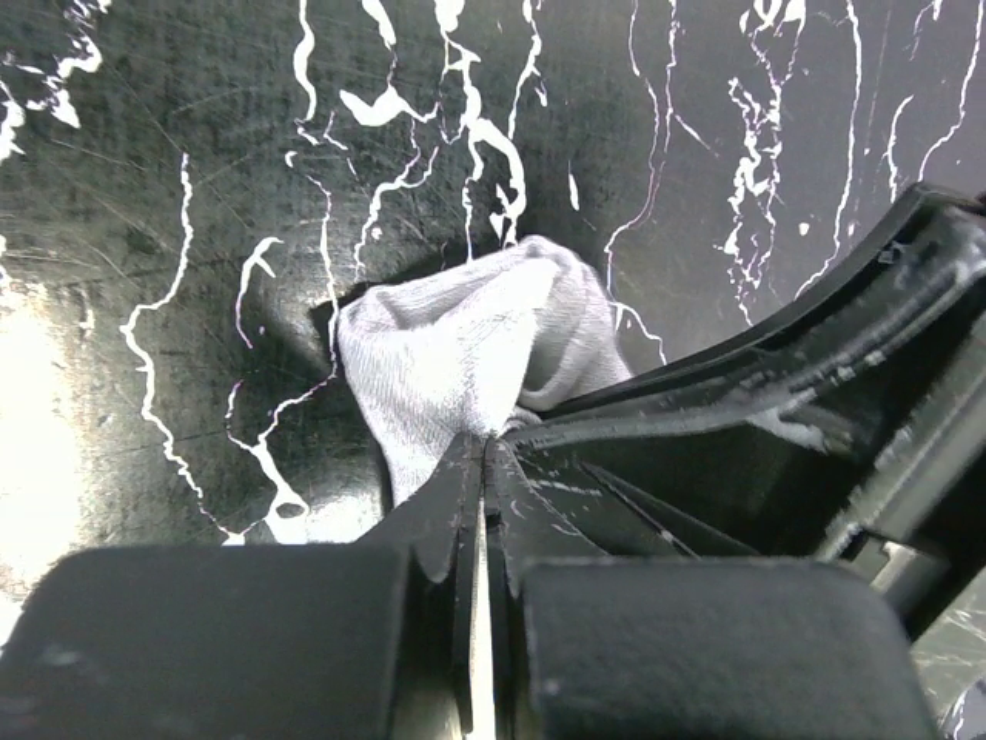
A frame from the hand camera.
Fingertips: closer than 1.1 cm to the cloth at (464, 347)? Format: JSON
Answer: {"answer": false}
